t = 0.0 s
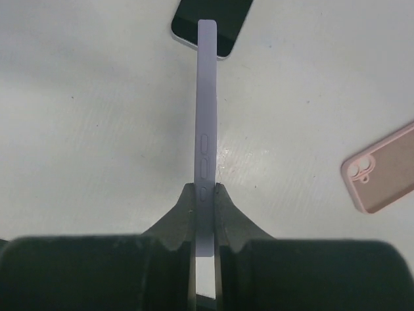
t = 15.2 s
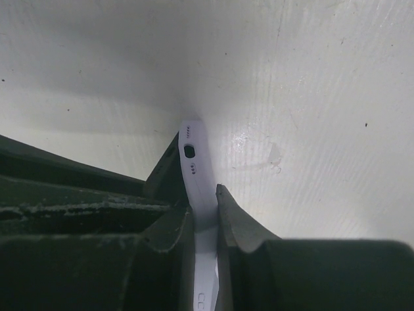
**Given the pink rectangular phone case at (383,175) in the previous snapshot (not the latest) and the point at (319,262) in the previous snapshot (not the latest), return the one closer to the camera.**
The point at (319,262) in the previous snapshot (not the latest).

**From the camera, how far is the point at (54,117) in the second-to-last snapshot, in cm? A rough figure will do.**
Approximately 27 cm.

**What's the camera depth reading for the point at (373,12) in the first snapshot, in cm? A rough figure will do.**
Approximately 30 cm.

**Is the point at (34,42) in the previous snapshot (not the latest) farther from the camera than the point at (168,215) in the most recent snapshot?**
Yes.

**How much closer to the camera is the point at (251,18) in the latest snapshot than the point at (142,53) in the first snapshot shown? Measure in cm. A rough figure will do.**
15 cm.

